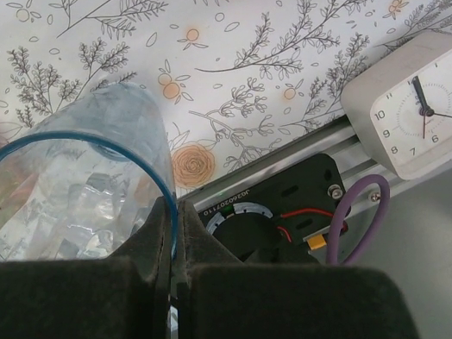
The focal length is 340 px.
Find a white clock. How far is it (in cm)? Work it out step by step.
Position in the image: (398, 104)
Endpoints: (398, 49), (398, 174)
Span in pixels = 174 − 49 = 125 px
Physical span ≈ 9.6 cm
Distance from the camera = focal length × physical span ÷ span in pixels = 340 × 9.6 ÷ 125 = 26.1 cm
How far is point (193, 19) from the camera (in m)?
0.238
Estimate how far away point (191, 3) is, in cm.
23.4
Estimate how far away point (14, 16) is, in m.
0.227
